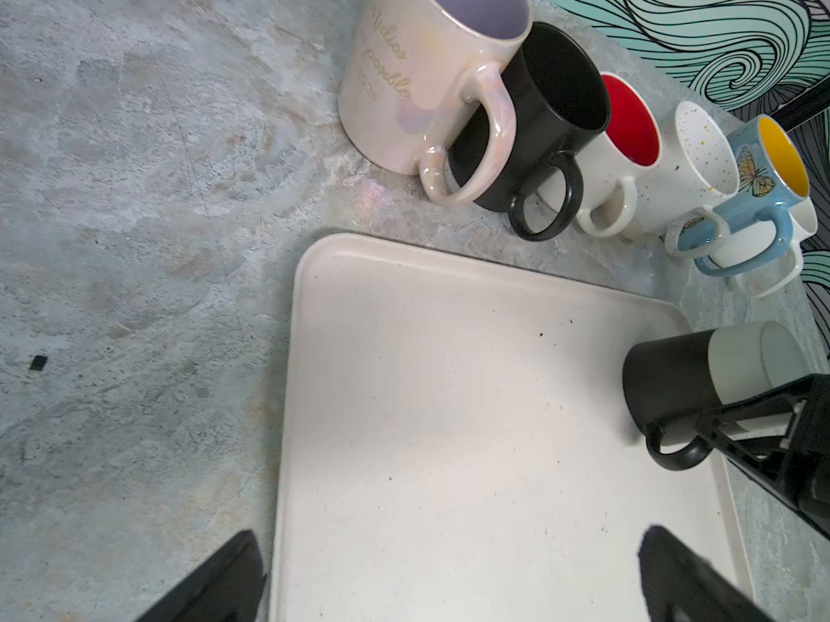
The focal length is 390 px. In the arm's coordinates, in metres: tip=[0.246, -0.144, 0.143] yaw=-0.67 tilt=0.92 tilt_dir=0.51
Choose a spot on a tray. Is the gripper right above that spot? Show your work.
Tray: at (474, 489)
Going straight down, the gripper lands at: (330, 513)
Gap right in the picture ≈ 0.089 m
Gap up in the picture ≈ 0.010 m
Picture right, in the arm's axes = (cos(yaw), sin(yaw)) = (cos(-0.67), sin(-0.67)) = (0.784, -0.621)
Picture up, in the arm's axes = (-sin(yaw), cos(yaw)) = (0.621, 0.784)
Move = gap right · picture right + gap up · picture up = 0.089 · (0.784, -0.621) + 0.010 · (0.621, 0.784) = (0.076, -0.047) m
Goal = tip + move = (0.246, -0.144) + (0.076, -0.047) = (0.322, -0.191) m
Distance to move = √(0.076² + (-0.047)²) = 0.089 m
Lined up (within 0.02 m)? 0.089 ≥ 0.02, so no
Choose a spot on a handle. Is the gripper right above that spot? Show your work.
Handle: at (485, 89)
Going straight down, the gripper lands at: (330, 513)
Gap right in the picture ≈ 0.042 m
Gap up in the picture ≈ 0.199 m
Picture right, in the arm's axes = (cos(yaw), sin(yaw)) = (cos(-0.67), sin(-0.67)) = (0.784, -0.621)
Picture up, in the arm's axes = (-sin(yaw), cos(yaw)) = (0.621, 0.784)
Move = gap right · picture right + gap up · picture up = 0.042 · (0.784, -0.621) + 0.199 · (0.621, 0.784) = (0.157, 0.130) m
Goal = tip + move = (0.246, -0.144) + (0.157, 0.130) = (0.403, -0.014) m
Distance to move = √(0.157² + 0.130²) = 0.204 m
Lined up (within 0.02 m)? 0.204 ≥ 0.02, so no
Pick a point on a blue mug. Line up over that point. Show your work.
Blue mug: at (775, 198)
Going straight down, the gripper lands at: (330, 513)
Gap right in the picture ≈ 0.351 m
Gap up in the picture ≈ 0.237 m
Picture right, in the arm's axes = (cos(yaw), sin(yaw)) = (cos(-0.67), sin(-0.67)) = (0.784, -0.621)
Picture up, in the arm's axes = (-sin(yaw), cos(yaw)) = (0.621, 0.784)
Move = gap right · picture right + gap up · picture up = 0.351 · (0.784, -0.621) + 0.237 · (0.621, 0.784) = (0.422, -0.032) m
Goal = tip + move = (0.246, -0.144) + (0.422, -0.032) = (0.668, -0.176) m
Distance to move = √(0.422² + (-0.032)²) = 0.423 m
Lined up before moving (within 0.02 m)? 0.423 ≥ 0.02, so no
